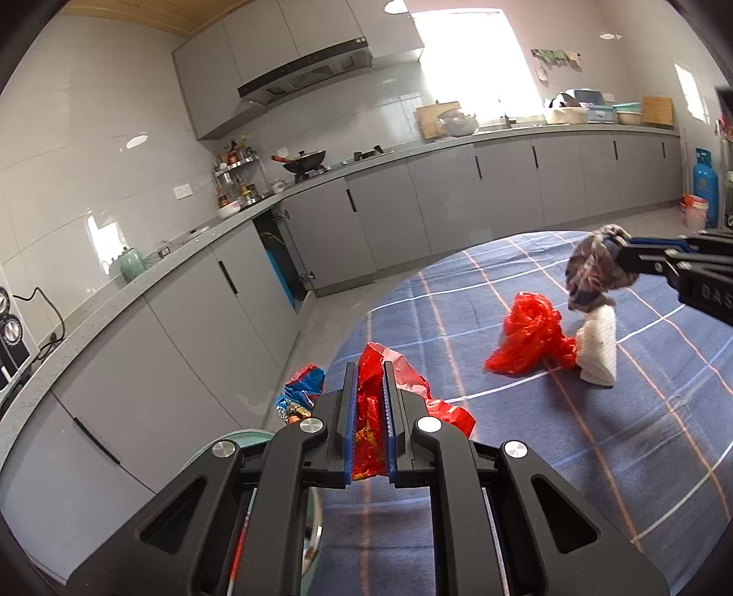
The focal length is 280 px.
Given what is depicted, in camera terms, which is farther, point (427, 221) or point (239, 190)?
point (239, 190)

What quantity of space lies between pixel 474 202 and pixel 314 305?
1.251 meters

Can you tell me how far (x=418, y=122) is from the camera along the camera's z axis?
72.58 inches

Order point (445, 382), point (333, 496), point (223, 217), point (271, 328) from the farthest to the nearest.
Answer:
point (223, 217) > point (271, 328) > point (445, 382) > point (333, 496)

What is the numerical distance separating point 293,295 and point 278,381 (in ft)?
2.371

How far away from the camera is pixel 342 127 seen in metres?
1.884

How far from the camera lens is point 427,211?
166.6 centimetres

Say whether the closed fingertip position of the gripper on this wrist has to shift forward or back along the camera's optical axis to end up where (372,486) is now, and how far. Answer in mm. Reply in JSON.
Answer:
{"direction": "forward", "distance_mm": 50}

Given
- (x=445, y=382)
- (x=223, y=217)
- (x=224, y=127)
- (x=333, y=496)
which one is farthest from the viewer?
(x=224, y=127)

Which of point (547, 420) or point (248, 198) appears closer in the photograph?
point (547, 420)

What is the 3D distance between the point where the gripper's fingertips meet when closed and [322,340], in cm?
141.8

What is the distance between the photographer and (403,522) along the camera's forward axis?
0.148 metres

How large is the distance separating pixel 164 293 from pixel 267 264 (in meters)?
0.706

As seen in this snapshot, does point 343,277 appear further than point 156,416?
Yes

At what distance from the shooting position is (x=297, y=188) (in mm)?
1612

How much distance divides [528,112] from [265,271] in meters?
2.349

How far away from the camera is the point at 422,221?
1.699m

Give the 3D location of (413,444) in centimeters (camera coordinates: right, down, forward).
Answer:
(1.3, 4.1, 7.3)

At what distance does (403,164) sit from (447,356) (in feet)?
4.964

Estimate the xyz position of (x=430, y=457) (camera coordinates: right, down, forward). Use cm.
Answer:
(1.8, 4.3, 6.8)

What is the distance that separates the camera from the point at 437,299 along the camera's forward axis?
383 mm

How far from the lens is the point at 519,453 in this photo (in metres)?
0.061

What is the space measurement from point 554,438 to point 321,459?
198 millimetres

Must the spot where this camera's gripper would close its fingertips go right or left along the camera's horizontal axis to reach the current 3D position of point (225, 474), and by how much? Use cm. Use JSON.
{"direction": "left", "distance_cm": 3.5}

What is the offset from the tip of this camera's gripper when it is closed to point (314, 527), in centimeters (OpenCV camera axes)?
(-4.1, 14.6, 4.0)

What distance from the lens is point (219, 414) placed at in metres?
0.780

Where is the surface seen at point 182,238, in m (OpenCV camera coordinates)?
(-1.103, -0.374, 1.399)
